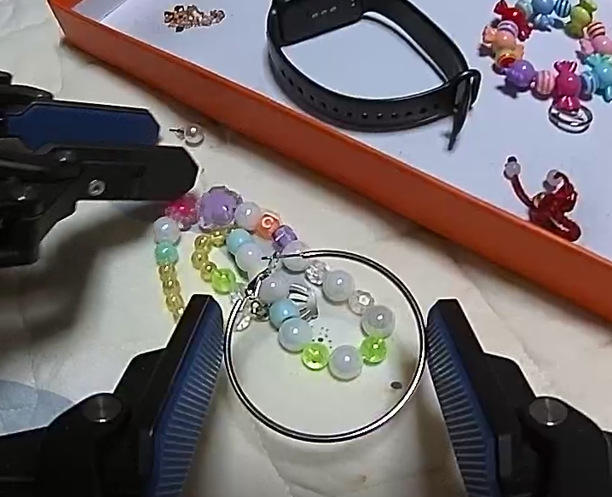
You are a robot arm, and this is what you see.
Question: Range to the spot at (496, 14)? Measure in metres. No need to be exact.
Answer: Looks like 0.22 metres.

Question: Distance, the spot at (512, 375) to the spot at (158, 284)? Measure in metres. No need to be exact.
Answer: About 0.12 metres apart.

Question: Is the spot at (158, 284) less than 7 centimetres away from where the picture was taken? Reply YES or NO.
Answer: NO

